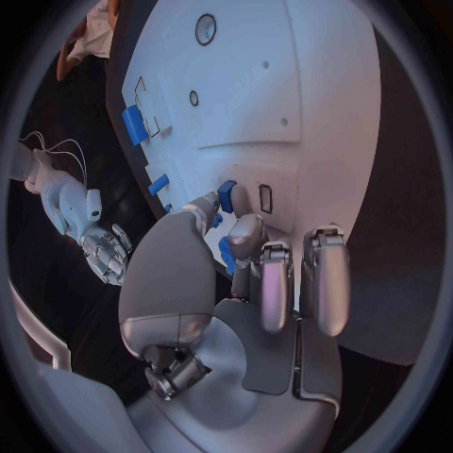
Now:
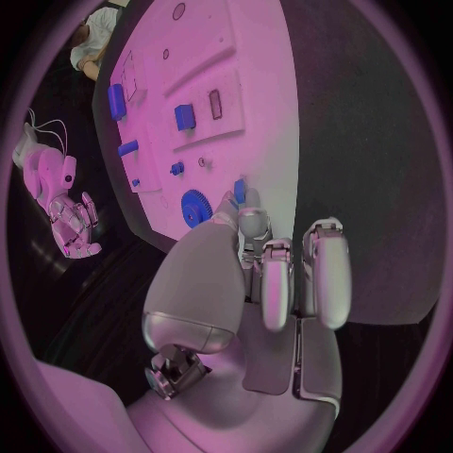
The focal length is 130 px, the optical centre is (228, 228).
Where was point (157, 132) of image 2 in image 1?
[190, 176]
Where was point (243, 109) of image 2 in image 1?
[294, 211]
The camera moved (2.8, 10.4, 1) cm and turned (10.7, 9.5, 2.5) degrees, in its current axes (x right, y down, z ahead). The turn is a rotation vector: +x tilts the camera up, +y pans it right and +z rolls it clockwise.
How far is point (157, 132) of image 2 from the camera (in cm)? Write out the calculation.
In image 1: (190, 176)
Lens distortion: too large to triangulate
Depth by eye ≈ 17.6 cm
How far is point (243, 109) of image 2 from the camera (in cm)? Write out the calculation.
In image 1: (294, 211)
Lens distortion: too large to triangulate
Depth by eye ≈ 11.0 cm
